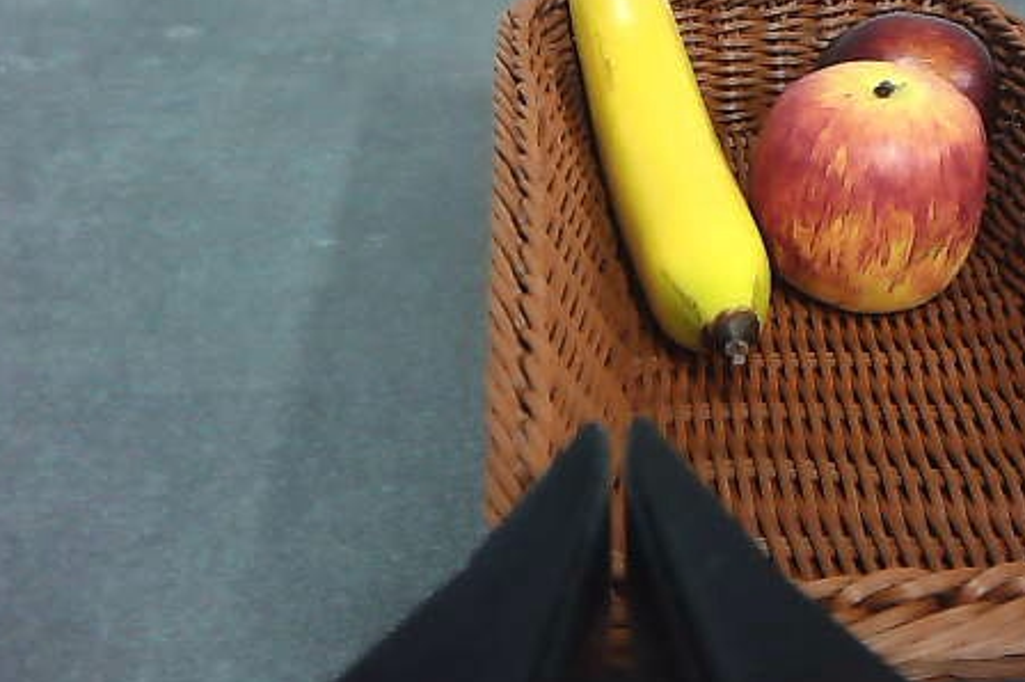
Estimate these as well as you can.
the red-yellow apple @ <870, 186> how wide
Reply in plain English.
Answer:
I'd say 68 mm.
what's the real distance the red-yellow apple @ <870, 186> to the yellow banana @ <660, 133>
Reply in plain English.
Answer:
The distance is about 71 mm.
If I'm looking through this camera, how far away is the darker red fruit @ <923, 49>? Reply in plain English.
Answer:
It's roughly 353 mm from the lens.
